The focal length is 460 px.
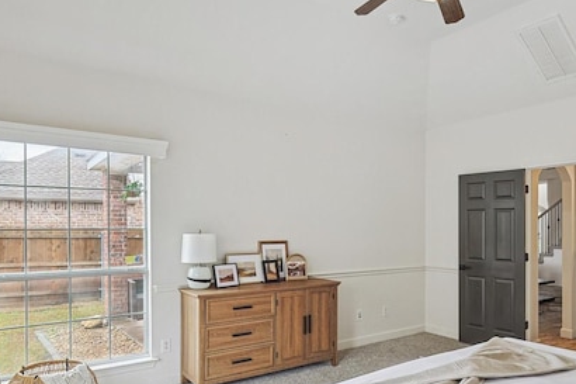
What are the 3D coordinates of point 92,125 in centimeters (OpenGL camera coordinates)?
(-152, 50, -389)

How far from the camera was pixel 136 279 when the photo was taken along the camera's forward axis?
403 cm

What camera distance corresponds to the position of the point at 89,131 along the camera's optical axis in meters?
3.84

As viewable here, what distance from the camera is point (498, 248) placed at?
493cm

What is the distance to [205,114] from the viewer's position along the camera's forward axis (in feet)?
14.4

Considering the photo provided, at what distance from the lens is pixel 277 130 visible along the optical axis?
4794 mm

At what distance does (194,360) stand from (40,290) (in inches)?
50.4

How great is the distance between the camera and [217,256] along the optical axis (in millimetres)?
4274

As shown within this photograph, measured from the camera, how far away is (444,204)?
5.60 m

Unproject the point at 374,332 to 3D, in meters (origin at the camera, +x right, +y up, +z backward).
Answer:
(1.04, -1.68, -5.28)

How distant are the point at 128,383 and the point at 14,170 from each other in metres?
1.86

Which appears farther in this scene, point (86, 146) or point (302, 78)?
point (302, 78)

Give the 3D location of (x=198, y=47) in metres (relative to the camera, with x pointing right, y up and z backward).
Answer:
(-0.70, 1.15, -3.91)

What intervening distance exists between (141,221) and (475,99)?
363cm

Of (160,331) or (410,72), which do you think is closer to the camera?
(160,331)

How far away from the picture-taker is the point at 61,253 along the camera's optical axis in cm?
377

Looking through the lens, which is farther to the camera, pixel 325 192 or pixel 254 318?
pixel 325 192

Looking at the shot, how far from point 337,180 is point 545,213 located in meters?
6.09

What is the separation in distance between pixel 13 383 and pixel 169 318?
1197 mm

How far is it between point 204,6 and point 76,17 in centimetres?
86

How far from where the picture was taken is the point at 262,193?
15.2ft
